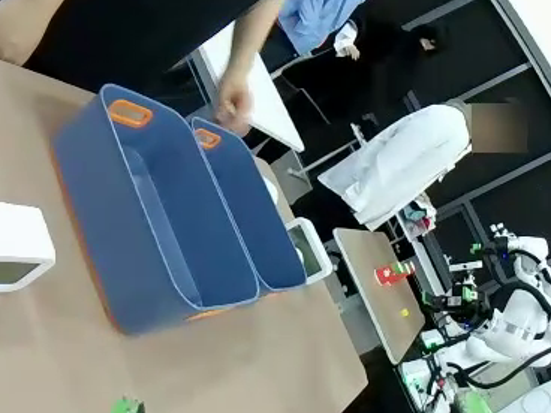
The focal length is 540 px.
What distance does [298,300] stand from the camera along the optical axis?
3.442ft

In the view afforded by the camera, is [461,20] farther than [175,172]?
Yes

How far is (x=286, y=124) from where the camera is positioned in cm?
187.1

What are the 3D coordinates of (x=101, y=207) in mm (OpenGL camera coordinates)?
(-183, 2, -551)

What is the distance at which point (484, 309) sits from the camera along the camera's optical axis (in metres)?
1.148

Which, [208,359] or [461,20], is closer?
[208,359]

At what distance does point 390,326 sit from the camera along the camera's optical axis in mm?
2070

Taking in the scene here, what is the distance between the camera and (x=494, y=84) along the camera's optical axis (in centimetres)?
431.5

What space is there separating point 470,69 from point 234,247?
4.267 m

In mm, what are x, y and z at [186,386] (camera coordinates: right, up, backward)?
(-106, -209, -604)

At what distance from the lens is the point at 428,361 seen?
2.001 metres

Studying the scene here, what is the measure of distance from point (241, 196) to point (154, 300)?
0.425 m

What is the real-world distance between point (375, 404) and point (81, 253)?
5.923 feet

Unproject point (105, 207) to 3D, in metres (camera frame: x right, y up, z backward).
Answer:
(-0.177, 0.002, -0.549)

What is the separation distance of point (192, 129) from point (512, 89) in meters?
4.203

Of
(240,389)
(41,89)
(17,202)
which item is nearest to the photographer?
(17,202)

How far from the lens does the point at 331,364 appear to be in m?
1.047

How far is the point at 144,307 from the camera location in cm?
52.5

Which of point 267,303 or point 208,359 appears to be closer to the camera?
point 208,359

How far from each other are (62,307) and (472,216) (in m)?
4.294

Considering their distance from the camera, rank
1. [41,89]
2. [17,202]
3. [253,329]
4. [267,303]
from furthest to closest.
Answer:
[267,303]
[253,329]
[41,89]
[17,202]

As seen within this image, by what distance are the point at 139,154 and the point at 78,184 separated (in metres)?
0.193

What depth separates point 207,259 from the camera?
71.7 centimetres
